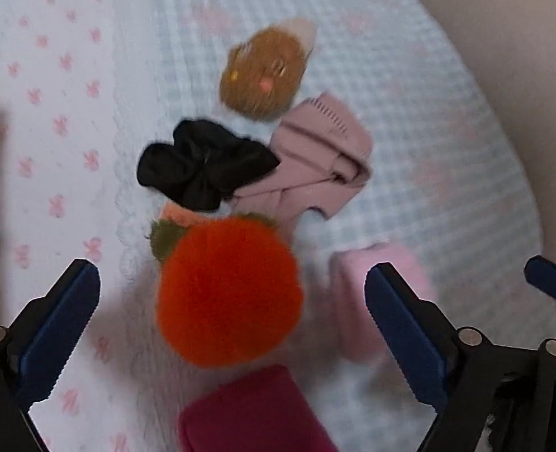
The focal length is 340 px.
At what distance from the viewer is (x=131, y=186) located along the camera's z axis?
0.197m

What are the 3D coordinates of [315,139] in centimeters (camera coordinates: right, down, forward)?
(2.6, -5.7, 22.4)

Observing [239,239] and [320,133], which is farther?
[320,133]

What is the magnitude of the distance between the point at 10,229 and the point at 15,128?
77 mm

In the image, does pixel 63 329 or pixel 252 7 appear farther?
pixel 252 7

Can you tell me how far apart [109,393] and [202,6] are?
12.47 inches

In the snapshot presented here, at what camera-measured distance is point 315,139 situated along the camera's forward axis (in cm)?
22.4

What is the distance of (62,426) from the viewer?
141 mm

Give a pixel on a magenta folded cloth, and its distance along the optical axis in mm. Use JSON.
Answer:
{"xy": [267, 448], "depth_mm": 139}

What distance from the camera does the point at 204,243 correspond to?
0.470ft

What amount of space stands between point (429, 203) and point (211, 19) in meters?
0.242

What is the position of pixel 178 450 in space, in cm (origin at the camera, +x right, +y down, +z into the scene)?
(-4.9, 12.8, 15.6)

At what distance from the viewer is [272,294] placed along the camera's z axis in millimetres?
146

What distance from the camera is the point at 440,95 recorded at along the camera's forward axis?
0.299 metres

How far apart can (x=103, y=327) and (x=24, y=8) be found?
0.306m

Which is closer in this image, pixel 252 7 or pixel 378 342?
pixel 378 342

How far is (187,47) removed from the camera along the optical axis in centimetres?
24.3

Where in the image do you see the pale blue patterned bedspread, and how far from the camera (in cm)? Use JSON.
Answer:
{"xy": [402, 80], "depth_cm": 29.1}

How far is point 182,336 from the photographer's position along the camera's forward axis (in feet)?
0.439
